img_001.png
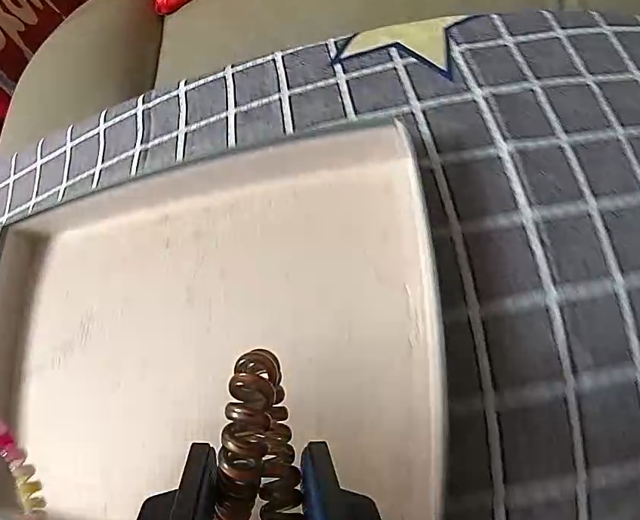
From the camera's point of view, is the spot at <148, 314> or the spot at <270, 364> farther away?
The spot at <148, 314>.
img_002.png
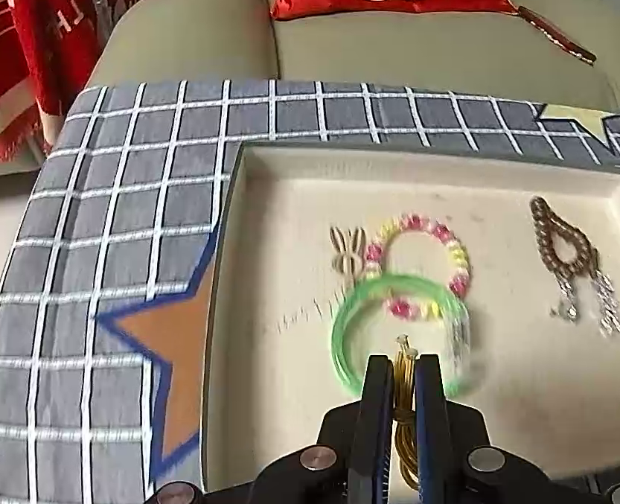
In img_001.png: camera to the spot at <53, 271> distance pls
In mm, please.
Roughly 298 mm.
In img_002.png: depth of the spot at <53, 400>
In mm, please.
Roughly 229 mm.
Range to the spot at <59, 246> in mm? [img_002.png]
Roughly 287 mm.
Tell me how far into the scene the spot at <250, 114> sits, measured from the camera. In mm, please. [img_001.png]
Roughly 305 mm.
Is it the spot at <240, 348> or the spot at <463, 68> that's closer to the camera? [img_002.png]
The spot at <240, 348>.
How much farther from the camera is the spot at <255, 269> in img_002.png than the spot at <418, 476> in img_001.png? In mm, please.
88 mm.
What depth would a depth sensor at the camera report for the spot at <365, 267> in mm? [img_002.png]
Roughly 272 mm.
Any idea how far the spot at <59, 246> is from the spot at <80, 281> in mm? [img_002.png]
Roughly 37 mm.
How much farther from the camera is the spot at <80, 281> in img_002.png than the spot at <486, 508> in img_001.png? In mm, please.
100 mm.
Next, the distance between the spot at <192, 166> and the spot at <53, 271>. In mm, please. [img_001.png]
Roughly 138 mm.
